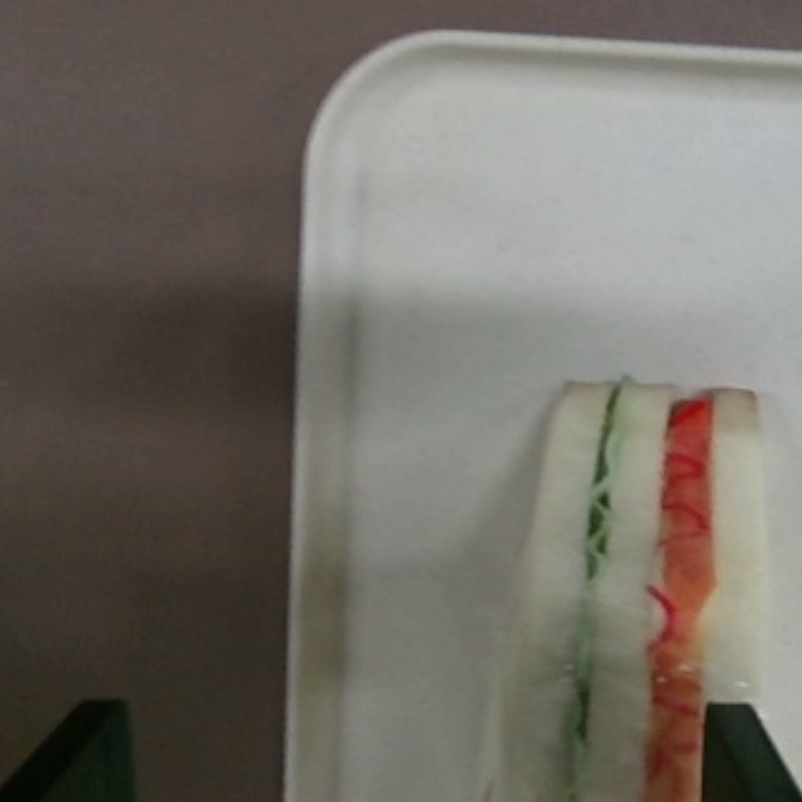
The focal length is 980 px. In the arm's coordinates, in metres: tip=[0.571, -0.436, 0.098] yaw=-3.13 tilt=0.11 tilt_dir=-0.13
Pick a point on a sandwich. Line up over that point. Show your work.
Sandwich: pixel (637, 670)
Where the gripper would land: (489, 545)
Offset right in the image ≈ 0.037 m
Offset up in the image ≈ -0.006 m
Image right, in the arm's axes = (cos(yaw), sin(yaw)) = (cos(-3.13), sin(-3.13)) = (-1.000, -0.012)
Image up, in the arm's axes = (-sin(yaw), cos(yaw)) = (0.012, -1.000)
Move = offset right × image right + offset up × image up = 0.037 × (-1.000, -0.012) + (-0.006) × (0.012, -1.000) = (-0.037, 0.006) m
Target = tip + move = (0.571, -0.436) + (-0.037, 0.006) = (0.534, -0.430) m
Length of the move = √((-0.037)² + 0.006²) = 0.037 m
Lined up before moving (within 0.02 m)? 0.037 ≥ 0.02, so no
